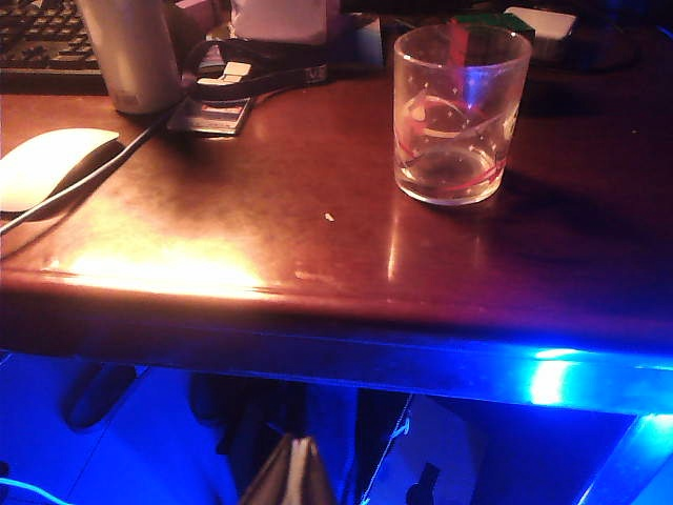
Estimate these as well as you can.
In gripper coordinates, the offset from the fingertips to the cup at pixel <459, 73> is 6.8 cm right, 3.9 cm up and 20.9 cm forward.
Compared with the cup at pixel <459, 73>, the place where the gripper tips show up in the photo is lower.
